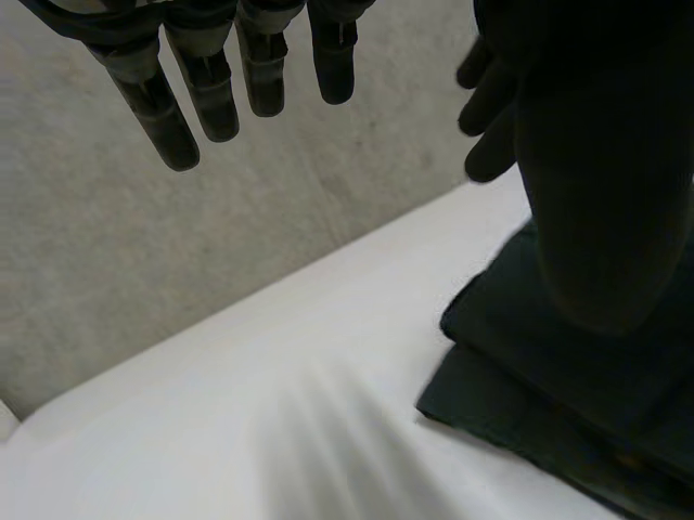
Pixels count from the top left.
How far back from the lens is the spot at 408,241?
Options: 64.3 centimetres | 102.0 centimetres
64.3 centimetres
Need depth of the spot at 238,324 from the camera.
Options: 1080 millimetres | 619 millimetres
619 millimetres
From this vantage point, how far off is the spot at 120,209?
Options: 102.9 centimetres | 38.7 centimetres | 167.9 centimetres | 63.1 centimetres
63.1 centimetres
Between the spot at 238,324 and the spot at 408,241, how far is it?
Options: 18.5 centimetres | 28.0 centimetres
28.0 centimetres
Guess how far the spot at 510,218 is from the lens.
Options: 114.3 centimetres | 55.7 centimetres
55.7 centimetres
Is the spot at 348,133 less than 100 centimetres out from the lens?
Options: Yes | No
Yes
